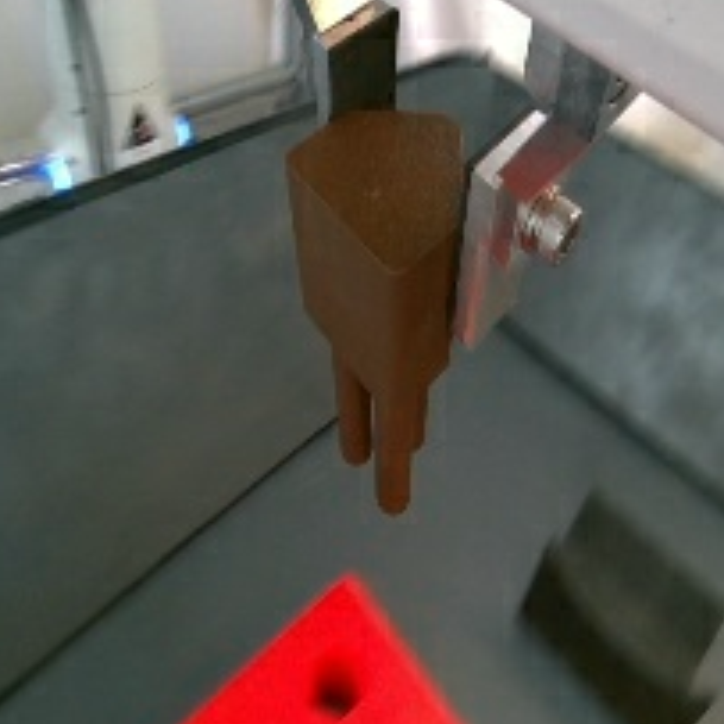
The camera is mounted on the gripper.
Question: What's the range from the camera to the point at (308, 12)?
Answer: Roughly 12.4cm.

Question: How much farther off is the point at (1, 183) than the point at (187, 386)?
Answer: Roughly 17.0cm.

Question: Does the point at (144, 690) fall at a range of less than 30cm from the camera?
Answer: No.

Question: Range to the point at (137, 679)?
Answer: Roughly 38.5cm.

